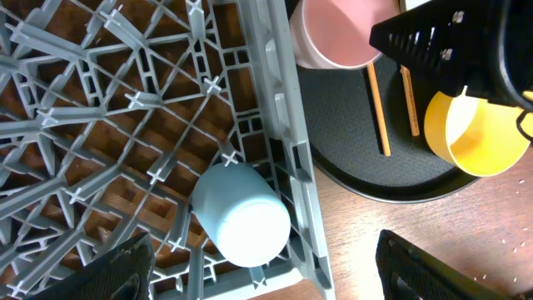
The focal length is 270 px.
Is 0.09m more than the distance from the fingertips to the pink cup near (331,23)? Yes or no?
no
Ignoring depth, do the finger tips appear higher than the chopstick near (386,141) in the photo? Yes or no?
no
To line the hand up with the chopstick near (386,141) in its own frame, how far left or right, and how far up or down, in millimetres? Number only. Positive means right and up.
(+141, -58)
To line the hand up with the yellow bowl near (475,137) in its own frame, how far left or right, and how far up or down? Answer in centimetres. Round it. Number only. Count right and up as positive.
(+26, -6)
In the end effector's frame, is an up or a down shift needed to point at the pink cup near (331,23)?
up
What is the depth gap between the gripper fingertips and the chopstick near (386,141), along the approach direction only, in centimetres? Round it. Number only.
22
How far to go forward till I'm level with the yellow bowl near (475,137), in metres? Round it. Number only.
0.24
